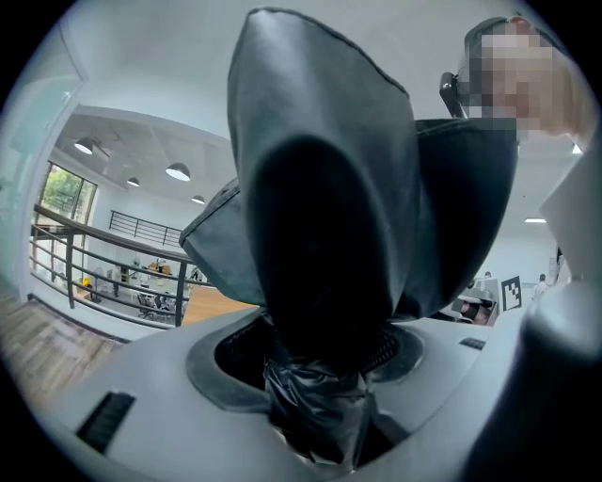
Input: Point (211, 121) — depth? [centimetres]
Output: Point (211, 121) has a depth from the camera of 104.9 cm.
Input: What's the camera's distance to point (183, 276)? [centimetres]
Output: The scene depth at point (183, 276) is 105.6 cm.
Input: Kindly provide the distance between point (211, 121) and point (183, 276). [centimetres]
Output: The real-world distance between point (211, 121) and point (183, 276) is approximately 153.9 cm.
